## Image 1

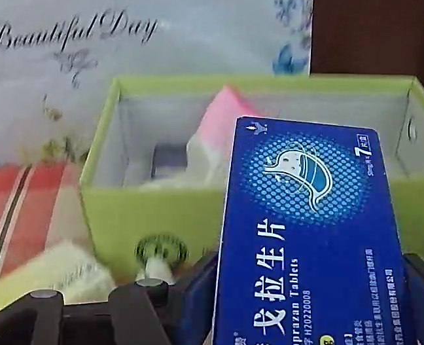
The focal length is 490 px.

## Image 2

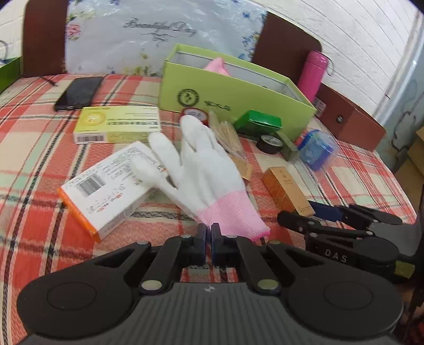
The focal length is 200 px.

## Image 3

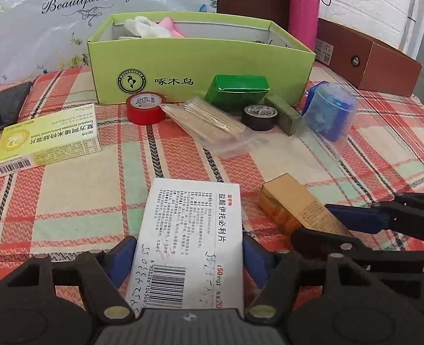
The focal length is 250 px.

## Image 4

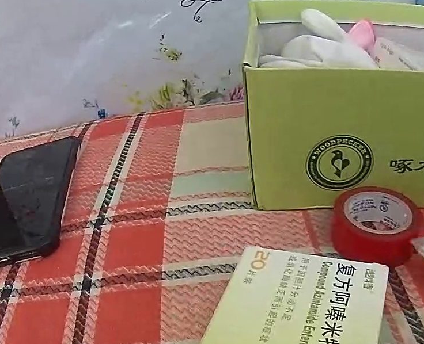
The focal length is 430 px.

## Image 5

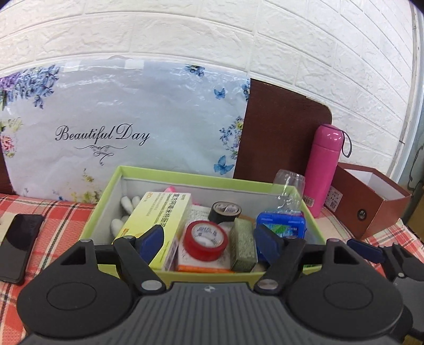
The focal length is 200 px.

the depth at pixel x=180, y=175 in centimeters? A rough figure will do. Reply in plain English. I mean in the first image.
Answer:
Around 40 cm.
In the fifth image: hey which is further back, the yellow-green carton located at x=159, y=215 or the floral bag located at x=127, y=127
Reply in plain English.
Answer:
It's the floral bag.
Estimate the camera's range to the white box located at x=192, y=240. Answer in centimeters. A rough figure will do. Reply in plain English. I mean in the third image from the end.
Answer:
Depth: 14 cm.
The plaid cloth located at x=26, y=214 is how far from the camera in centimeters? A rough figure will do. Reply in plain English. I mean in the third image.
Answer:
The plaid cloth located at x=26, y=214 sits about 16 cm away.
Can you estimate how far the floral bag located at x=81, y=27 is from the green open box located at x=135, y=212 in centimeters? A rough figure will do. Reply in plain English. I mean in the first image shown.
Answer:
Estimated: 22 cm.
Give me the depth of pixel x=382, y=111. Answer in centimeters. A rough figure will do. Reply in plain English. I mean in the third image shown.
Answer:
It's roughly 39 cm from the lens.
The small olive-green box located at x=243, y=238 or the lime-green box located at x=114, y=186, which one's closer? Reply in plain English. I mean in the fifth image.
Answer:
Looks like the small olive-green box.
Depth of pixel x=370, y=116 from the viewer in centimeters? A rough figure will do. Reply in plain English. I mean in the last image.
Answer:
Maybe 40 cm.
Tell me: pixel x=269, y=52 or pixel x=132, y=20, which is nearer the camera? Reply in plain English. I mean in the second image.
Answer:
I'd say pixel x=132, y=20.
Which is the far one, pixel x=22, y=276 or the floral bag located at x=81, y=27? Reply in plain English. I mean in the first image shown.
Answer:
The floral bag located at x=81, y=27, I'd say.
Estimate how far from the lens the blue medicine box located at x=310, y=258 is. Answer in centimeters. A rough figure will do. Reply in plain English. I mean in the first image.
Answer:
Around 13 cm.
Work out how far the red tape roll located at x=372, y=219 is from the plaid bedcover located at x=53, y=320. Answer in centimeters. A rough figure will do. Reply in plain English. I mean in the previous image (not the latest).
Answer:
Somewhere around 17 cm.
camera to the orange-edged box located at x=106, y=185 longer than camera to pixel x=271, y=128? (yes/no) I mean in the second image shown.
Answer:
no
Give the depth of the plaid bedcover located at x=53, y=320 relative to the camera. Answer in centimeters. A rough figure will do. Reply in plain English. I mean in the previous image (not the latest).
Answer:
Looks like 19 cm.
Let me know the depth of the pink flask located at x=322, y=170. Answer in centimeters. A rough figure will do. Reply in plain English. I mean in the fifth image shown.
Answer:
I'd say 35 cm.
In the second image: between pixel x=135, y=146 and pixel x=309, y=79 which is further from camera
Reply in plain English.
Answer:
Pixel x=309, y=79 is farther.
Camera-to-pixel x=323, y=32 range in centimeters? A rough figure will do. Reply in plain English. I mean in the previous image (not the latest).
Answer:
It's roughly 30 cm from the lens.
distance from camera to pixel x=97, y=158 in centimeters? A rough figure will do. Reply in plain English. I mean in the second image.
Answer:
Depth: 21 cm.
